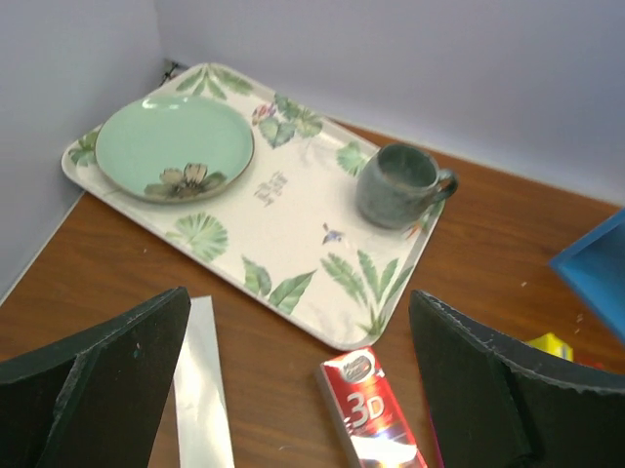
Q: If the green plate seen at (170,148) were picked up and set down at the red carton seen at (376,436), which way would it have moved across the image: left or right?
A: right
Q: Would the fingertips stop short of the green plate seen at (170,148) with the gripper advancing 56 centimetres?
A: no
Q: If the gripper's fingertips can go 19 centimetres, is the grey mug close enough to reach in a straight line?
A: no
Q: In this wrist-camera image, is the red carton seen at (376,436) farther from the camera than the green plate seen at (170,148) or closer to it?
A: closer
Q: is the grey mug down or up from the red carton seen at (376,436) in the frame
A: up
